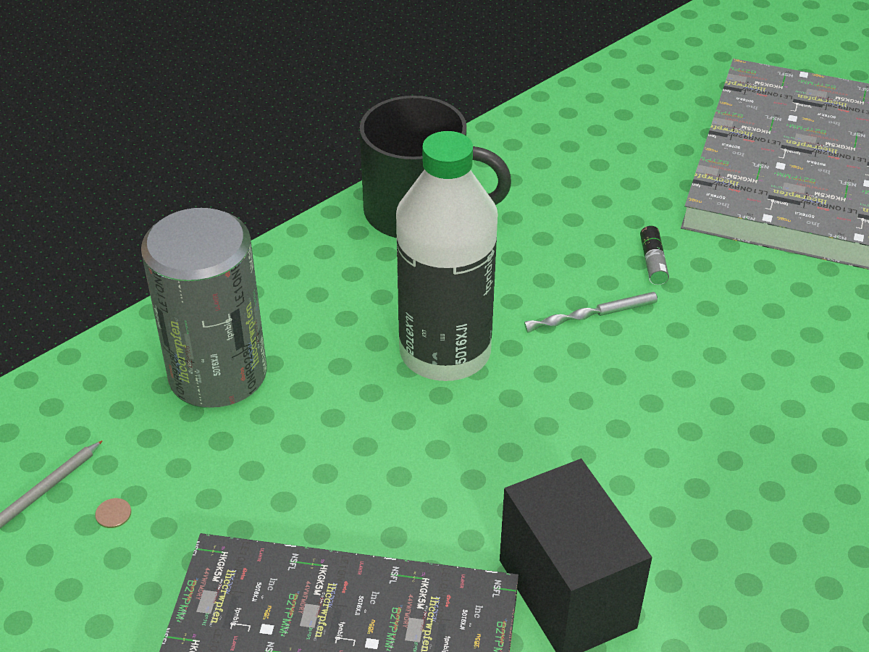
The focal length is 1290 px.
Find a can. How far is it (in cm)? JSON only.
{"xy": [206, 306], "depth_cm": 77.8}
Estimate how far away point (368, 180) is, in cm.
95.0
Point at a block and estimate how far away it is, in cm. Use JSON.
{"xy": [573, 558], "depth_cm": 68.1}
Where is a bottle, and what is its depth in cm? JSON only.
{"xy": [446, 264], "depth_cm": 79.2}
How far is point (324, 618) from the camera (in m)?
0.706
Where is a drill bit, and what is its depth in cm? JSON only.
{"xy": [591, 311], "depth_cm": 90.5}
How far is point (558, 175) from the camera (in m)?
1.024
